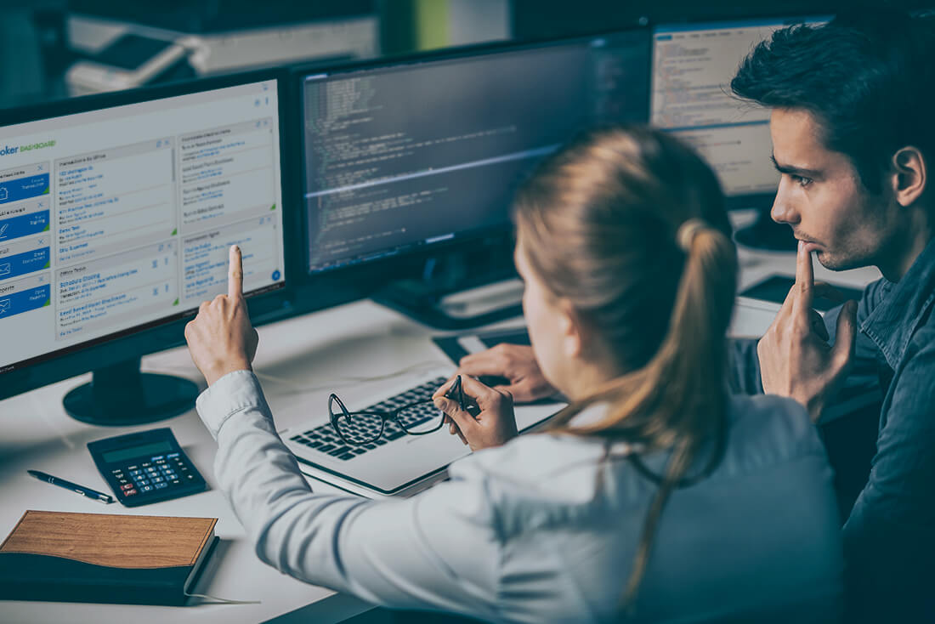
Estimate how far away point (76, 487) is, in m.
1.18
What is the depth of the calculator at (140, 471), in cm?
121.9
